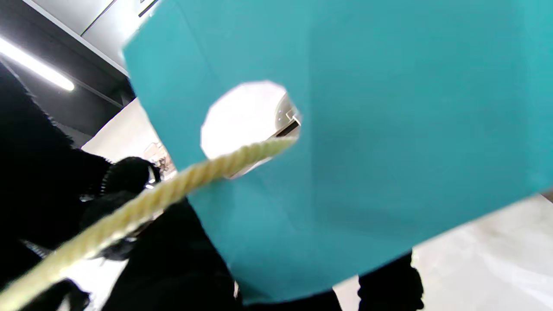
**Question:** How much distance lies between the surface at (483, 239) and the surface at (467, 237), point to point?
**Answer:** Roughly 2.0 cm.

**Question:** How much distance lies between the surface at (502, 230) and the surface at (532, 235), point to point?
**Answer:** Roughly 3.4 cm.

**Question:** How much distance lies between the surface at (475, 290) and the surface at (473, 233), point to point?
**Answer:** Roughly 8.4 cm.

